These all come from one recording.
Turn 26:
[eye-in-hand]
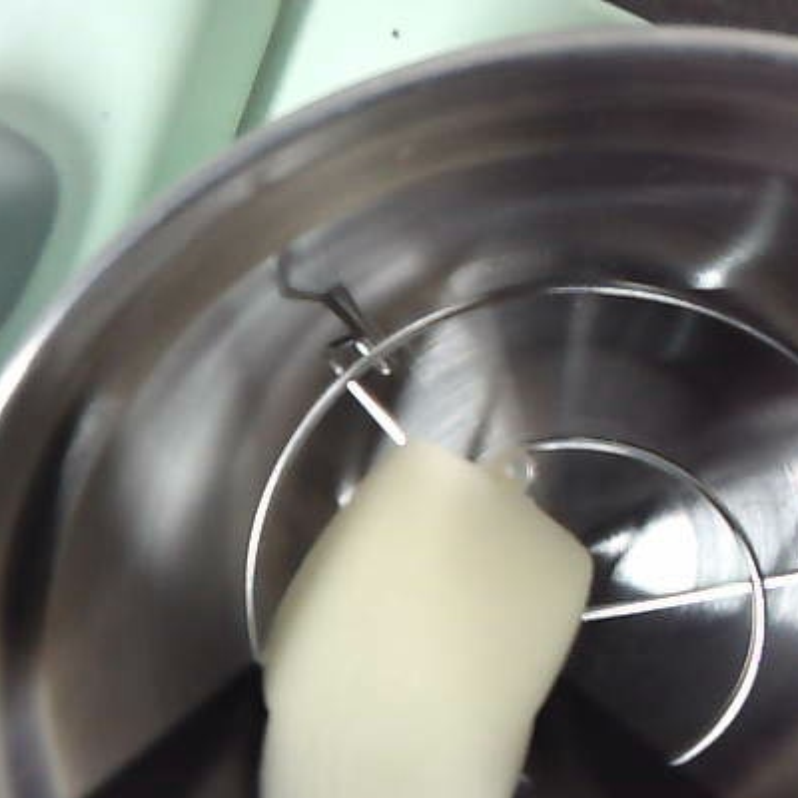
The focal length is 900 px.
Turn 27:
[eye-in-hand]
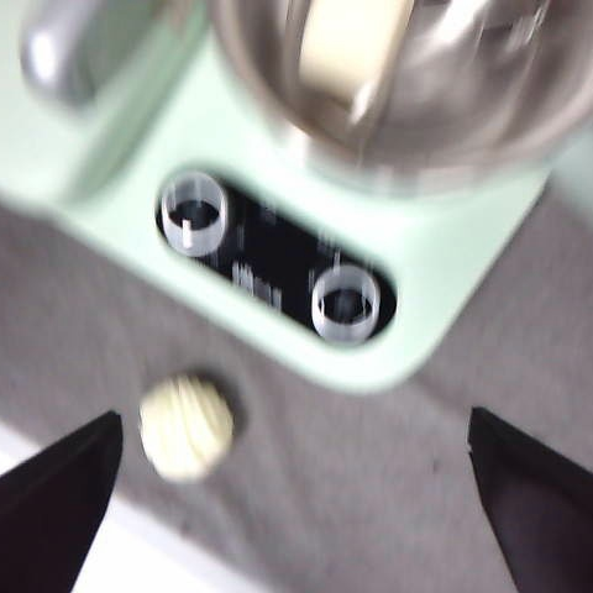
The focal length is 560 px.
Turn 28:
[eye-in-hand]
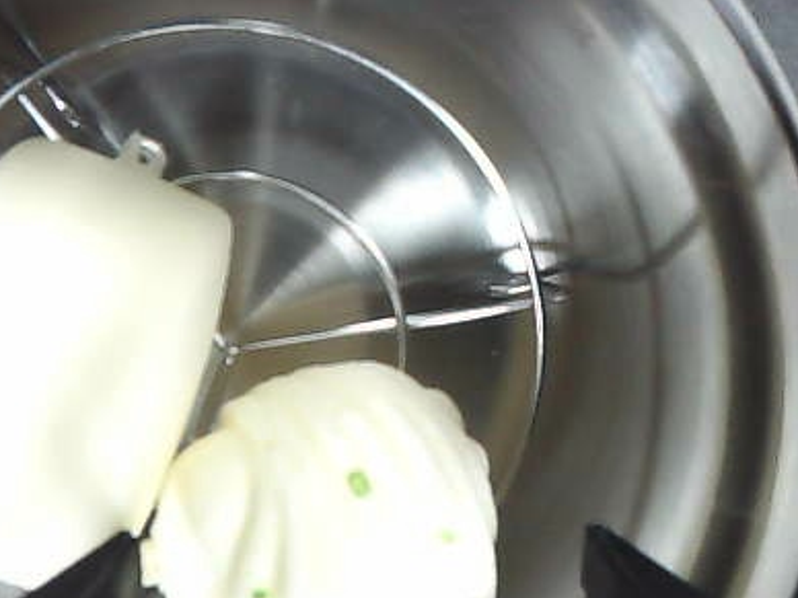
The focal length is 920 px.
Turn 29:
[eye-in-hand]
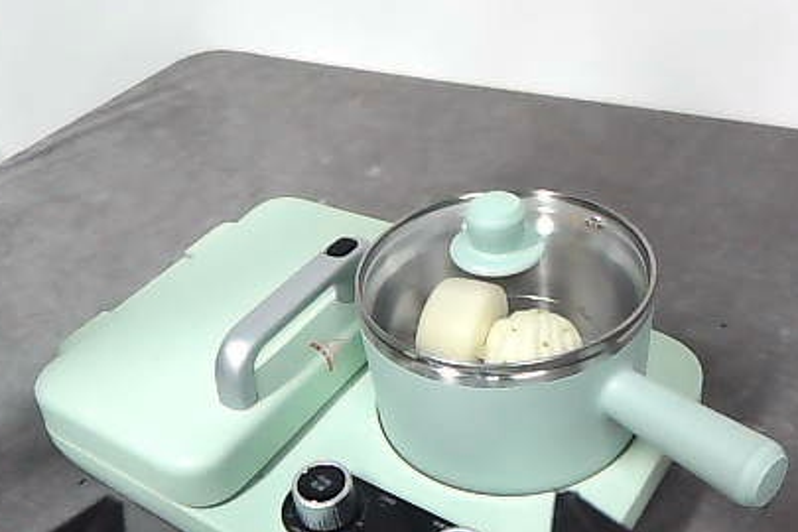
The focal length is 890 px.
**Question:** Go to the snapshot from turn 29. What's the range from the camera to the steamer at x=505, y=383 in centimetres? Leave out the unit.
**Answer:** 42

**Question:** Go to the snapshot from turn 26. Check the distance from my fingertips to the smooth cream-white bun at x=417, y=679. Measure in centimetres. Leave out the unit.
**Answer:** 2

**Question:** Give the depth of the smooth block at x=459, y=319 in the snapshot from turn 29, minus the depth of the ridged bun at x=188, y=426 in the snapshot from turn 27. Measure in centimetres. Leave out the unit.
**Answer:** 17

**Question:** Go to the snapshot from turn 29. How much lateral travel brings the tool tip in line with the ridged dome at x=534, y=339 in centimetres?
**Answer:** 11 right

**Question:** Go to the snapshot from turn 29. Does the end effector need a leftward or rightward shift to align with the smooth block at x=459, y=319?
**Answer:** right

